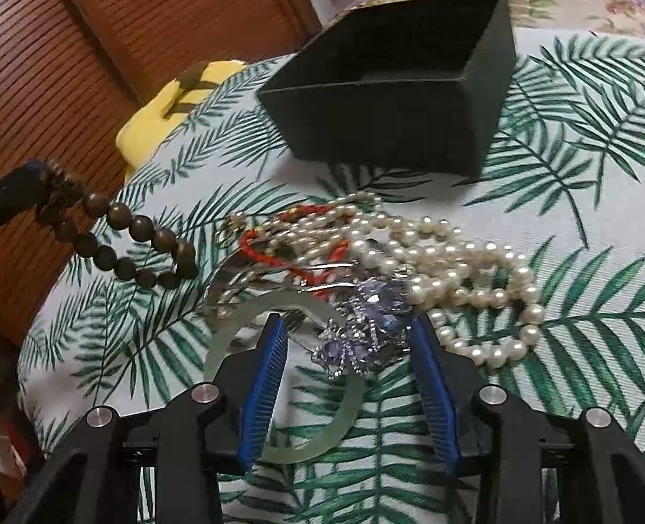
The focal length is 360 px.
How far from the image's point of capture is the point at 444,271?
5.32 inches

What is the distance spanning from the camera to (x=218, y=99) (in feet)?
1.30

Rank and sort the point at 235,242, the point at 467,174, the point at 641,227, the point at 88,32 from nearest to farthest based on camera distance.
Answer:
the point at 641,227 < the point at 467,174 < the point at 235,242 < the point at 88,32

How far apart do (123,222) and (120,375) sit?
0.10m

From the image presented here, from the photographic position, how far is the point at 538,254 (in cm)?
13.1

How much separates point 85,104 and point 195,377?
871mm

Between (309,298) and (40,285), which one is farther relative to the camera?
(40,285)

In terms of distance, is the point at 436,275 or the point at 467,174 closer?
the point at 436,275

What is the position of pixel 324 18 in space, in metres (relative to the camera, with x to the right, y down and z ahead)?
(-0.014, -1.541, 1.942)

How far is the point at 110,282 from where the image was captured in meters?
0.26

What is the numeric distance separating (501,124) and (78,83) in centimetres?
93.5

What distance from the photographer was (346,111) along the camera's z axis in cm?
17.4

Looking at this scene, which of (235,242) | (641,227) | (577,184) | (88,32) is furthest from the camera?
(88,32)

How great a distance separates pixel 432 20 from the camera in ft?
0.69

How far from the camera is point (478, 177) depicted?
166mm

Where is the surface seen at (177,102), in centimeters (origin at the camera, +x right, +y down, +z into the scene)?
(-30.5, -32.1, 65.8)

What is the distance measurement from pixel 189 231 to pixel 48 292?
71.1 centimetres

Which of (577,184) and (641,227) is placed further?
(577,184)

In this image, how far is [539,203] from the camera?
0.14 meters

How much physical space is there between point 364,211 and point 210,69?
2.259 feet

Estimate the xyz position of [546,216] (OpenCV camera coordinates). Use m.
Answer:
(0.098, -0.019, 0.138)

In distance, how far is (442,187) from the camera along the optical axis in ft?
0.57
